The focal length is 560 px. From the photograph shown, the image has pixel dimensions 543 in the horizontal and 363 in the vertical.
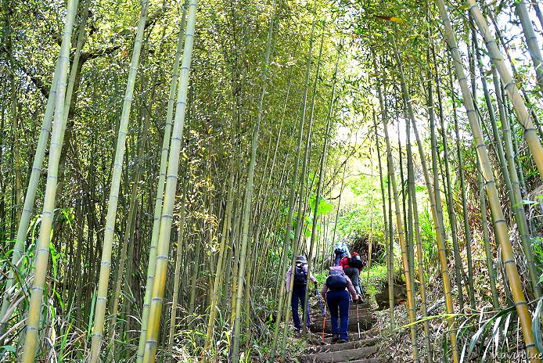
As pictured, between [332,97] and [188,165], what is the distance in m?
2.14

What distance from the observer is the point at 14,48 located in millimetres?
4096

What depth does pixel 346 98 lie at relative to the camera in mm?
6235

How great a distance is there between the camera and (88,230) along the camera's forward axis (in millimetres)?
4570

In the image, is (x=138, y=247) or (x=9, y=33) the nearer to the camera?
(x=9, y=33)

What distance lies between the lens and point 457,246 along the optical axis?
11.2 feet

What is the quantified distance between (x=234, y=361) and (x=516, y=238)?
78.9 inches

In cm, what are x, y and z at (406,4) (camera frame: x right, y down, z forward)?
(70, -92, 295)

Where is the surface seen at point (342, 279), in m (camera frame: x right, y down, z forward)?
(0.69, 0.96, 5.50)

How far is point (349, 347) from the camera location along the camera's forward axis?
546 cm

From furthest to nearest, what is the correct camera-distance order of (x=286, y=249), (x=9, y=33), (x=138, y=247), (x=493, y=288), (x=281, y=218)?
(x=281, y=218) → (x=286, y=249) → (x=138, y=247) → (x=9, y=33) → (x=493, y=288)

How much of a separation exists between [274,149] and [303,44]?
3.21 ft

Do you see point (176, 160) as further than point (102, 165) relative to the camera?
No

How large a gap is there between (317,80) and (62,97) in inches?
136

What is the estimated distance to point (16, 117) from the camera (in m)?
4.02

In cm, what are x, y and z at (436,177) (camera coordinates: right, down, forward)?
(99, -2, 340)

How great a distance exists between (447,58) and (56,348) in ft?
8.88

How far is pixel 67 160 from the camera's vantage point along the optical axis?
4542 mm

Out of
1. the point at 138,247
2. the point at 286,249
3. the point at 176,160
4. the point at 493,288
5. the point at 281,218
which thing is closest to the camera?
the point at 176,160

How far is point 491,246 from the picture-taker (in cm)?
409

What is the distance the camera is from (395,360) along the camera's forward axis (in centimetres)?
438

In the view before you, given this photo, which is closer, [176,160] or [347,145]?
[176,160]

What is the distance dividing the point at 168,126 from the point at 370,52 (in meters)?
1.99
